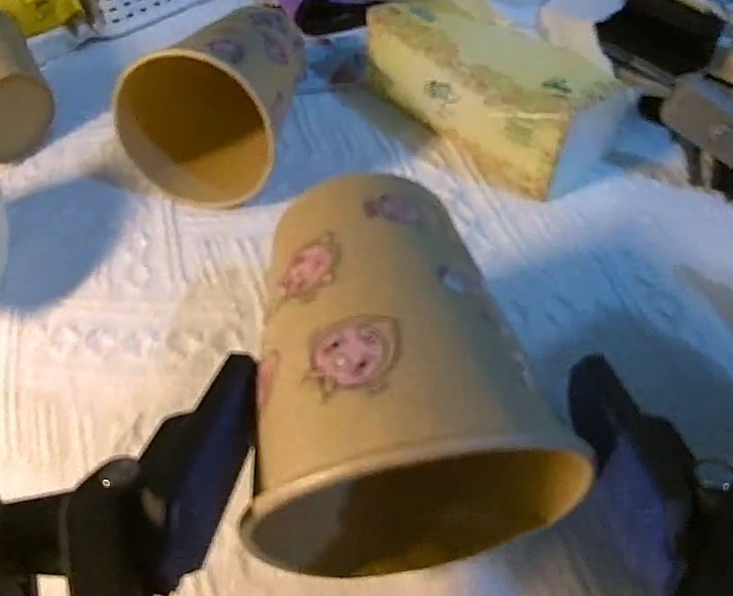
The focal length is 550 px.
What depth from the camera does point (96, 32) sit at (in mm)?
319

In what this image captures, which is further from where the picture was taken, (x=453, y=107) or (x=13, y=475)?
(x=453, y=107)

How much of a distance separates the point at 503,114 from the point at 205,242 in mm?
132

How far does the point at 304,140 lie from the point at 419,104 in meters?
0.057

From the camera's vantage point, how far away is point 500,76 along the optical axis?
8.30 inches

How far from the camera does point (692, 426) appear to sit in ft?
0.529

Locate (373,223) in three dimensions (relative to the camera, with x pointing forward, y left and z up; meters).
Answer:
(0.119, -0.001, 0.016)

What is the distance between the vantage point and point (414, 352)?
90 mm

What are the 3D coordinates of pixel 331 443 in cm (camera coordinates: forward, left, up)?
(7.9, 0.5, -2.2)

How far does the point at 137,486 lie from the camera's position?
7.6 centimetres

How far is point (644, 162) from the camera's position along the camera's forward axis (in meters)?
0.241

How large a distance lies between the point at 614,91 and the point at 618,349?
0.358 ft

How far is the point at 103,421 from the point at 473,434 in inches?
5.49

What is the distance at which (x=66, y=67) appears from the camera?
30.2 cm

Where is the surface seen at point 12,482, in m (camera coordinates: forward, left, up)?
(0.150, 0.121, -0.066)

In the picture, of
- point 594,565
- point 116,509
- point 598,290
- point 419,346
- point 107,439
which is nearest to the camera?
point 116,509

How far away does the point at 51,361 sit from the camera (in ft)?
0.586

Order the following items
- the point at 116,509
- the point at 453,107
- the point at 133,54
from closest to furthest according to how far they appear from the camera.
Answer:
the point at 116,509 → the point at 453,107 → the point at 133,54

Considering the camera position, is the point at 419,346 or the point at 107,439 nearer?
the point at 419,346

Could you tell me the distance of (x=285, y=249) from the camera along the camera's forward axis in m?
0.128

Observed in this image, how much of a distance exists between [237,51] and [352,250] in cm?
11.7

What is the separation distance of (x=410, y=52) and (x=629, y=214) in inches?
4.88
